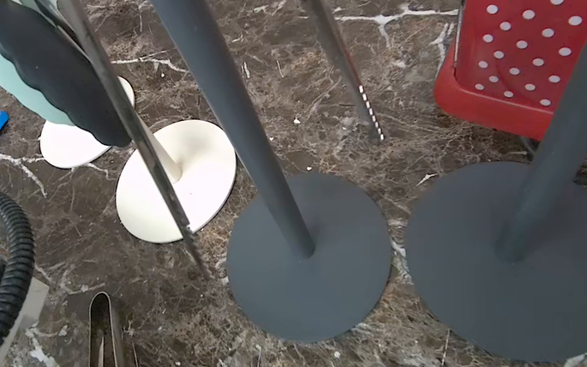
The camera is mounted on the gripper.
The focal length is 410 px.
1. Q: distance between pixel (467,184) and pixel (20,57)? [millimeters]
roughly 322 mm
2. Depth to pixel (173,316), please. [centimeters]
roughly 35.0 cm
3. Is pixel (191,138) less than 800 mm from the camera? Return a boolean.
true
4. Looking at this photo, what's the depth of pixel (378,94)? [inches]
roughly 16.4 in
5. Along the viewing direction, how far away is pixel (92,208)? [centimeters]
roughly 42.9 cm
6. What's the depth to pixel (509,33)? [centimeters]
roughly 28.9 cm
